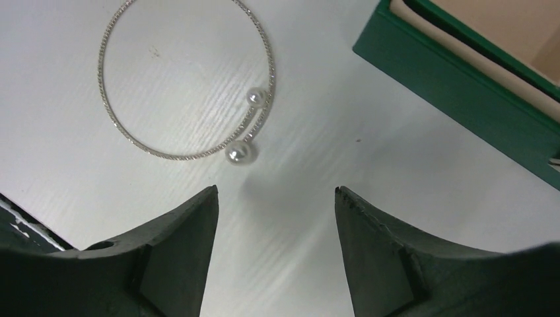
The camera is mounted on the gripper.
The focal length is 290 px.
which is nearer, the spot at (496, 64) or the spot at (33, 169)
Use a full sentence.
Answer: Comparing how far the spot at (496, 64) and the spot at (33, 169) are from the camera, the nearer is the spot at (496, 64).
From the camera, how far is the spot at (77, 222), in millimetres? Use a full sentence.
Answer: From the look of it, the spot at (77, 222) is 193 mm from the camera.
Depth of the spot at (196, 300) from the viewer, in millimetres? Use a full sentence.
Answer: The spot at (196, 300) appears at a camera distance of 111 mm.
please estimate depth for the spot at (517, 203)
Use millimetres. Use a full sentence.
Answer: The spot at (517, 203) sits 164 mm from the camera.
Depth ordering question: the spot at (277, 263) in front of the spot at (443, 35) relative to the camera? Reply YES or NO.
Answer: NO
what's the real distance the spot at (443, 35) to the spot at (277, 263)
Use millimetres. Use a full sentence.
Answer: The 3D distance between the spot at (443, 35) and the spot at (277, 263) comes to 149 mm.
